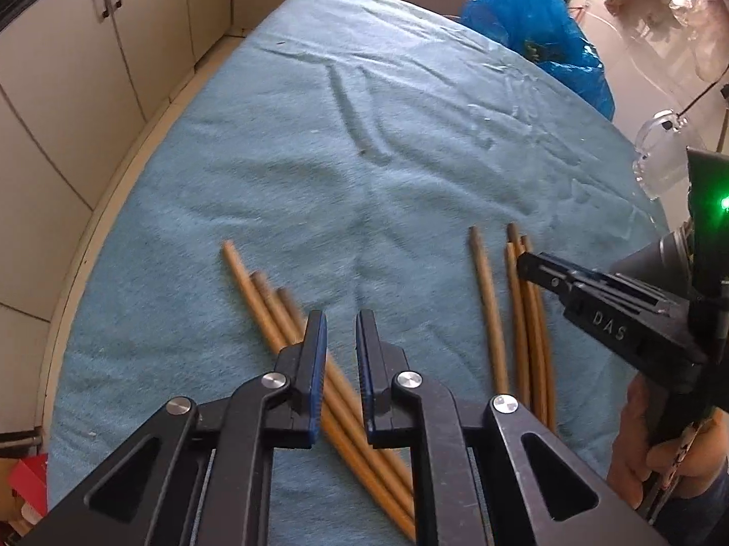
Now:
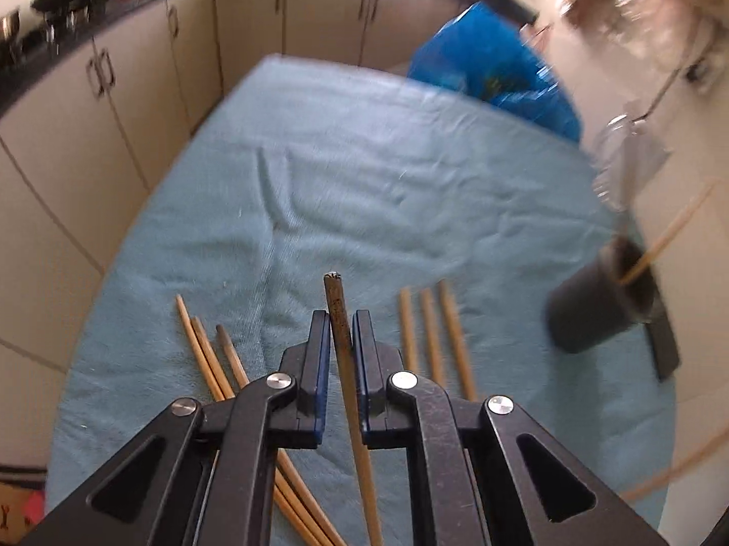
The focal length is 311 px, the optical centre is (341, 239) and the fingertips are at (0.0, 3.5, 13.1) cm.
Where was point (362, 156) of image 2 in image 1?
[442, 91]
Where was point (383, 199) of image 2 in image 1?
[472, 141]
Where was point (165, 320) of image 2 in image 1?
[212, 274]
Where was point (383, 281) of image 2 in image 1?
[487, 232]
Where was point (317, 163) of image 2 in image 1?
[399, 87]
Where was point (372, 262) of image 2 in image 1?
[474, 209]
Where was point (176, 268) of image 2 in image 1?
[231, 199]
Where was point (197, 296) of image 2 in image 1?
[263, 237]
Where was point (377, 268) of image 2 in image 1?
[479, 217]
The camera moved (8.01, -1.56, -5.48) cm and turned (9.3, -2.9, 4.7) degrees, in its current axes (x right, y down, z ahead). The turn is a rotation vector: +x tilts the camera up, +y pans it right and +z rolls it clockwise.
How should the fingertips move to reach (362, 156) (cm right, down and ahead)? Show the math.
In image 1: (442, 91)
Lens distortion: too large to triangulate
Estimated depth ≈ 33.4 cm
Right of the camera ≈ 2.3 cm
Down from the camera ≈ -9.1 cm
From the fingertips = (right, down, depth) − fingertips = (2.3, -9.1, 33.4) − (0.0, 3.5, 13.1) = (2.3, -12.6, 20.3) cm
Between the fingers? no
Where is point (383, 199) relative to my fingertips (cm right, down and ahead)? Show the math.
In image 1: (472, 141)
Lens distortion: too large to triangulate
Estimated depth ≈ 30.2 cm
Right of the camera = (x − centre x) × depth ÷ focal length = (383 − 341) × 30.2 ÷ 311 = 4.1 cm
Down from the camera = (y − centre y) × depth ÷ focal length = (199 − 239) × 30.2 ÷ 311 = -3.9 cm
From the fingertips = (right, down, depth) − fingertips = (4.1, -3.9, 30.2) − (0.0, 3.5, 13.1) = (4.1, -7.4, 17.1) cm
Between the fingers? no
